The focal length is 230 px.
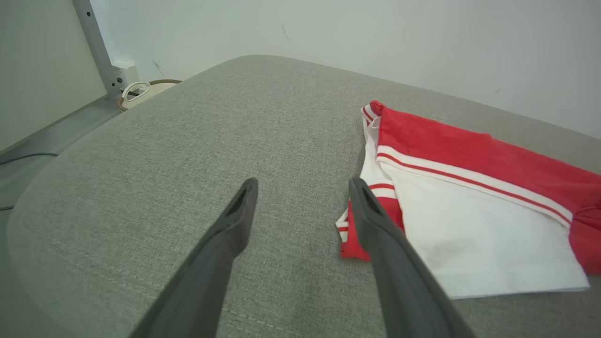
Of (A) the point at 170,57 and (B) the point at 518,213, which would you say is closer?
(B) the point at 518,213

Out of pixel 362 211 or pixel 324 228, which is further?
pixel 324 228

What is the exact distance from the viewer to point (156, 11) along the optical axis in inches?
23.54

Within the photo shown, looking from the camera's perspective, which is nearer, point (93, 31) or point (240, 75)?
point (240, 75)

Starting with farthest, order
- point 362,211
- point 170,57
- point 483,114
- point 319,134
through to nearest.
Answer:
point 170,57 → point 483,114 → point 319,134 → point 362,211

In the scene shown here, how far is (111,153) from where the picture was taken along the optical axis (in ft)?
0.666

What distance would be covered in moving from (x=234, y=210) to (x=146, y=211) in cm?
12.1

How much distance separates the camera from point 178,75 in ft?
2.301

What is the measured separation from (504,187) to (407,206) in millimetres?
89

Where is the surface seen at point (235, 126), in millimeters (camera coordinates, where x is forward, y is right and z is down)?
(237, -66, -58)

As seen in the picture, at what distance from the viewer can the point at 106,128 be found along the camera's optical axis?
233 millimetres

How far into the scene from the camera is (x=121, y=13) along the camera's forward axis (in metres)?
0.616

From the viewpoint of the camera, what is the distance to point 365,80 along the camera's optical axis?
37.9 cm

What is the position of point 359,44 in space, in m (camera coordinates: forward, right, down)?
(0.559, 0.151, -0.344)

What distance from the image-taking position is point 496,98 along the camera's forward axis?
1.812ft

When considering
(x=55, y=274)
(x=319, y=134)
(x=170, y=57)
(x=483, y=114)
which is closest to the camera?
(x=55, y=274)

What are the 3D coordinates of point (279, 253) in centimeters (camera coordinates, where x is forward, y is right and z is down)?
(16.0, -1.4, 5.1)

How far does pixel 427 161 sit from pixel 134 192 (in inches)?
9.63

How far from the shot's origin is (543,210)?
0.167 meters

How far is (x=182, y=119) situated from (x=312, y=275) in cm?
20.7

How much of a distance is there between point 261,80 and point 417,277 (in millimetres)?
331

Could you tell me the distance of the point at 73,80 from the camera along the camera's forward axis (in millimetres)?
572

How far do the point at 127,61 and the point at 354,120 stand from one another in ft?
2.701
